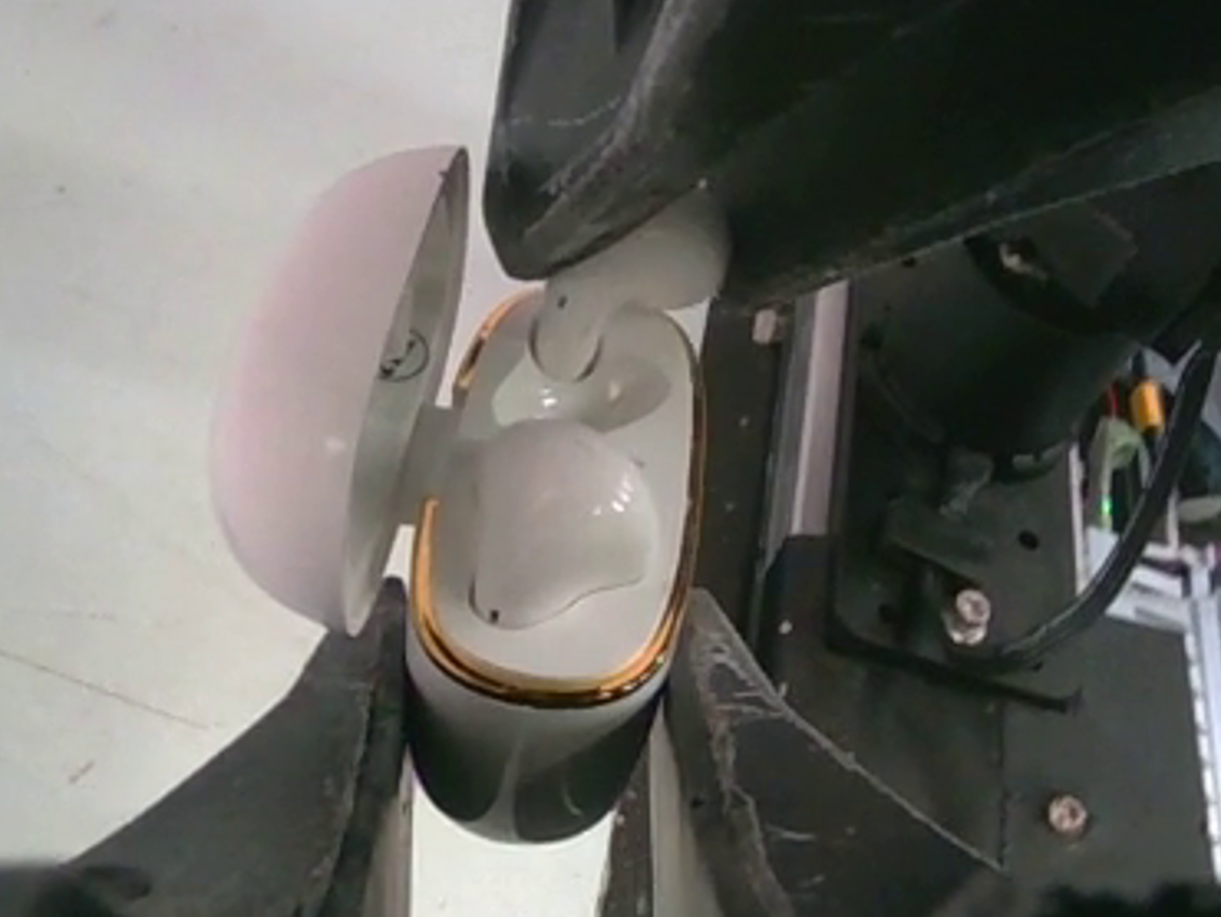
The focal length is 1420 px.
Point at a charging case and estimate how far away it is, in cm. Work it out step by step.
Position in the image: (532, 470)
Edge pixels: (252, 322), (670, 654)
Span in pixels = sqrt((670 - 252)^2 + (654 - 322)^2) = 534 px
True span: about 4.1 cm
Distance from the camera = focal length * true span / span in pixels = 1420 * 4.1 / 534 = 10.9 cm
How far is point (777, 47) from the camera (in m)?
0.075
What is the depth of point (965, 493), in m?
0.395
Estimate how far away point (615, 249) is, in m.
0.123
